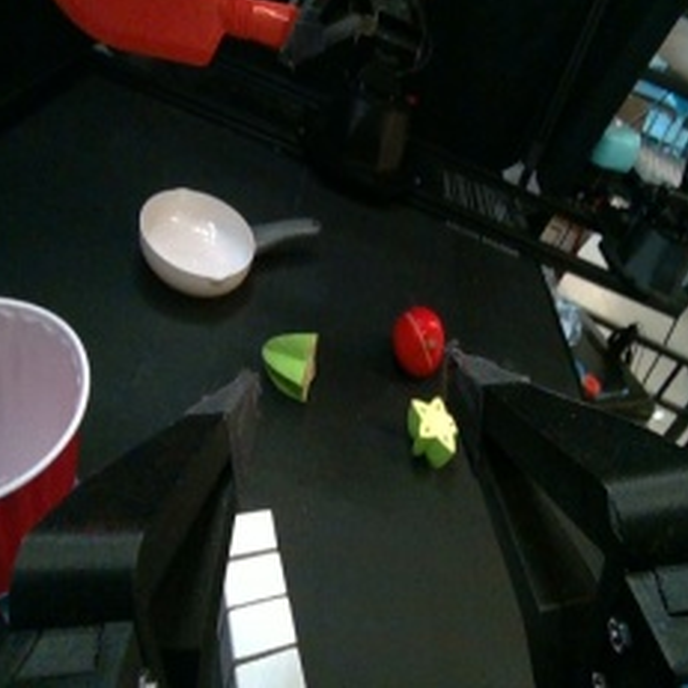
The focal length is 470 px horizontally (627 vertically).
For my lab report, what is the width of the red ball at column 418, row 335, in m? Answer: 0.050m.
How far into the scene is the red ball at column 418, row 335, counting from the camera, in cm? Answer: 48.7cm.
